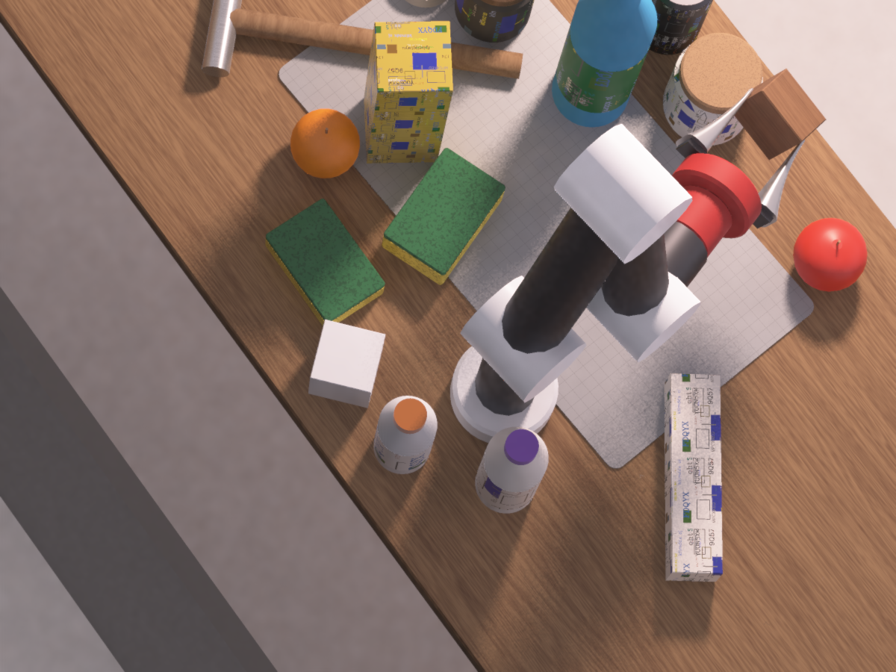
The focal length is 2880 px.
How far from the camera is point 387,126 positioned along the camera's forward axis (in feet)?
8.770

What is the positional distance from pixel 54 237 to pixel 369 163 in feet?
2.974

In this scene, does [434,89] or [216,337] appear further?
[216,337]

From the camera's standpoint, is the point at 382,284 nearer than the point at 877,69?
Yes

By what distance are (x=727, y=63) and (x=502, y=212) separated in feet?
0.843

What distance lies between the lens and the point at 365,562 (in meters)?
3.495

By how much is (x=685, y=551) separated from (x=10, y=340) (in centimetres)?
67.9

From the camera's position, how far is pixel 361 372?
265.7cm

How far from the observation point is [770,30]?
372.6 cm

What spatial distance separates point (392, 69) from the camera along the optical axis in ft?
8.503

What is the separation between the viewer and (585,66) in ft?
8.744

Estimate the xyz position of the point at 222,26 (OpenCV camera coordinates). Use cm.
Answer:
(-21.6, -29.7, 277.0)

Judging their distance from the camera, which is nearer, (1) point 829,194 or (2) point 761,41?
(1) point 829,194

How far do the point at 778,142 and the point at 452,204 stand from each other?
0.327 metres

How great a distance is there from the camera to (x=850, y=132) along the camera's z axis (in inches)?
145.52

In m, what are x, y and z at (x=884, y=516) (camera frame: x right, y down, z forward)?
(0.411, 0.170, 2.718)

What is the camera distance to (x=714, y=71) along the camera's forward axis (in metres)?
2.723
